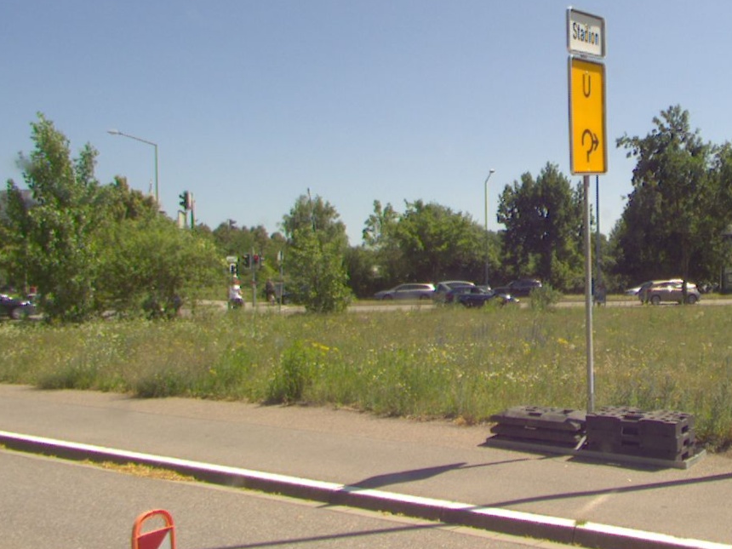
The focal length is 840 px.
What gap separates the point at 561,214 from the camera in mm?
66355

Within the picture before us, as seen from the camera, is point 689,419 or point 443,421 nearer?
point 689,419

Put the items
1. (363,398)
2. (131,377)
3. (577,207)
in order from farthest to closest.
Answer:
(577,207) → (131,377) → (363,398)

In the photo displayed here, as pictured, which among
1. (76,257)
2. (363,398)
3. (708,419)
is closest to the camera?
(708,419)

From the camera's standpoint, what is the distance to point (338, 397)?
992 cm

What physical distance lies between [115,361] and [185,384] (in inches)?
86.7

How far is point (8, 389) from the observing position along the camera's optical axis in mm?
12966

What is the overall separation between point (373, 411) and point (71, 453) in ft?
9.46

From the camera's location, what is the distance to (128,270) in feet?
89.6

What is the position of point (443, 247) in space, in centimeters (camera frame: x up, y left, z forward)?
(226, -662, 7101)

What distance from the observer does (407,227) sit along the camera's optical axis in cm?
7014

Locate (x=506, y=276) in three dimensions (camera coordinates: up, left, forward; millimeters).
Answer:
(-169, -12660, 74917)

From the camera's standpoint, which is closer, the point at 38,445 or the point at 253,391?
the point at 38,445

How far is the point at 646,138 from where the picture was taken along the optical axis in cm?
4370

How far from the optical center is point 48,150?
2672cm

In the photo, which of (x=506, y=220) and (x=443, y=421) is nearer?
(x=443, y=421)

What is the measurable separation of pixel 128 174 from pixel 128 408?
70.8 meters

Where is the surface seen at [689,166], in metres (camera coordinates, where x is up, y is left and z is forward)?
(5.55, -17.07, 42.13)

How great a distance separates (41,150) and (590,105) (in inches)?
902

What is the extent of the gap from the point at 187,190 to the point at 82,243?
1960cm

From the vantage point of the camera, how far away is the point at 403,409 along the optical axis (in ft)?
29.4

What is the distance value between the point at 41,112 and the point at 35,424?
18.3 m

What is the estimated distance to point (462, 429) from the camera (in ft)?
26.0
